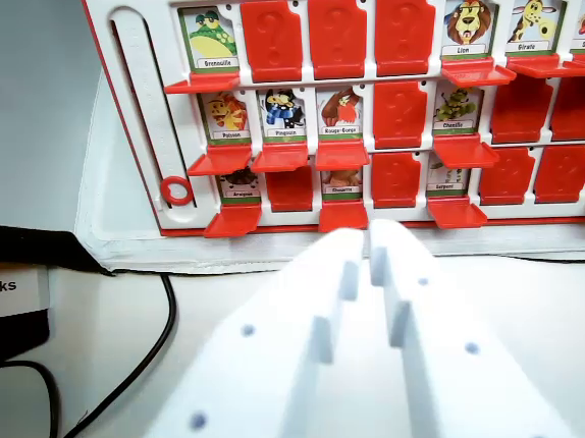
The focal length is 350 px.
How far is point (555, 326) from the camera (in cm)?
22.5
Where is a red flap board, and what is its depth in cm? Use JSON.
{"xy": [272, 29], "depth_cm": 17.2}
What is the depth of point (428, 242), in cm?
23.4
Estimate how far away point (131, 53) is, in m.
0.18
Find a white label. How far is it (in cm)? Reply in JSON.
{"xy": [470, 49], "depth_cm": 18.2}
